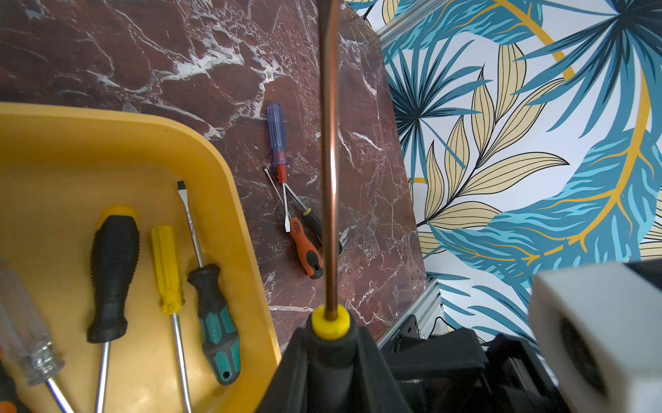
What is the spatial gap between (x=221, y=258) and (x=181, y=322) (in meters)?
0.059

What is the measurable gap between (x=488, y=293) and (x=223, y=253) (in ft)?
2.281

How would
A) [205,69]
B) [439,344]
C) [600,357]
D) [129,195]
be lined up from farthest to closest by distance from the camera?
1. [205,69]
2. [129,195]
3. [439,344]
4. [600,357]

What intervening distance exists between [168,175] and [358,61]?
0.516 metres

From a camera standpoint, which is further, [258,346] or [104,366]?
[258,346]

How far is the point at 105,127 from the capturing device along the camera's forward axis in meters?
0.147

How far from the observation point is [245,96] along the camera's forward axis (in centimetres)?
29.8

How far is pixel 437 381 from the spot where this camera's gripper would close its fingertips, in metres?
0.069

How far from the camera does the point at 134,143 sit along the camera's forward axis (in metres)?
0.171

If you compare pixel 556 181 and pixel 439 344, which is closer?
pixel 439 344

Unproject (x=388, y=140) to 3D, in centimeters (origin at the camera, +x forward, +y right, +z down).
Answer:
(62.3, 15.6, -16.4)

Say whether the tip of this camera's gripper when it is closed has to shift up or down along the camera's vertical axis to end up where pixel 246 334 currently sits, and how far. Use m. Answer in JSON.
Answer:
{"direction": "down", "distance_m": 0.060}

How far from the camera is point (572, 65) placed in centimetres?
49.4

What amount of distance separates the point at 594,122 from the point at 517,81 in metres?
0.171

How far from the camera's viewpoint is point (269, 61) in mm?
342

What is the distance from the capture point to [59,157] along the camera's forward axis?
0.154 meters

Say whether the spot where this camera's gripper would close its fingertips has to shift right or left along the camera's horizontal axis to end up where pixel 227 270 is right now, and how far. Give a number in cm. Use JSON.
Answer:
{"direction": "left", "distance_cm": 9.6}

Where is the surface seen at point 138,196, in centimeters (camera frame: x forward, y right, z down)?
(19.5, -16.1, -0.7)

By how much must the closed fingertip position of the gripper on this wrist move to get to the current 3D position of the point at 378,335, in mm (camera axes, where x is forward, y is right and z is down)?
(336, 90, 176)

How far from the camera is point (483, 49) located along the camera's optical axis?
59.2cm

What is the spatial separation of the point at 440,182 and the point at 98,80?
28.08 inches

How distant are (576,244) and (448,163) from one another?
1.052 ft

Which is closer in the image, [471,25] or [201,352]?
[201,352]

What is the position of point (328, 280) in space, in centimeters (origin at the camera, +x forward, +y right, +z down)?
(7.7, 0.0, 2.3)

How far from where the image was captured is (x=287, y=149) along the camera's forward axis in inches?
13.33

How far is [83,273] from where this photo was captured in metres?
0.165

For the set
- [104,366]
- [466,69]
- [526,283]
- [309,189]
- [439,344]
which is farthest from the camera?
[466,69]
